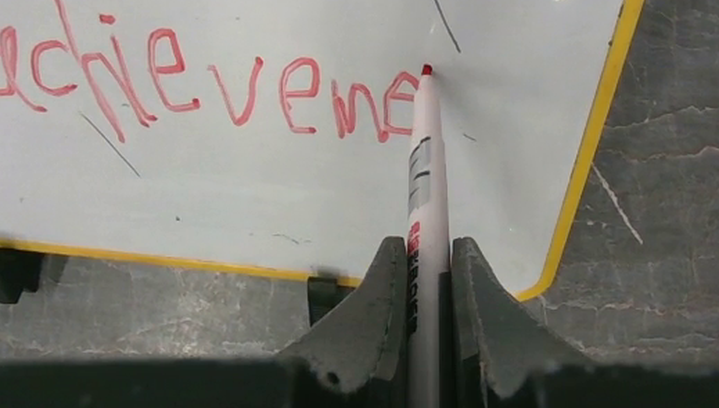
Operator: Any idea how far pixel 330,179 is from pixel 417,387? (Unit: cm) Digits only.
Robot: 14.5
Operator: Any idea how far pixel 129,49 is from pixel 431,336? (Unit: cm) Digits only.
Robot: 15.2
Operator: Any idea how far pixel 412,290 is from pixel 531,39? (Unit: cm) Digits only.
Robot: 9.7
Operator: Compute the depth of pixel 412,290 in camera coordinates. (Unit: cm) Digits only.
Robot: 12.1
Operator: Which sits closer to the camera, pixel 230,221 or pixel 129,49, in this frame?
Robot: pixel 129,49
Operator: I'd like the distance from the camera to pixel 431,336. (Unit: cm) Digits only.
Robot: 10.9
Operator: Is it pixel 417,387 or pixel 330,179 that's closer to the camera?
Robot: pixel 417,387
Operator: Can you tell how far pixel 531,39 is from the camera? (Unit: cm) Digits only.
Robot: 17.7
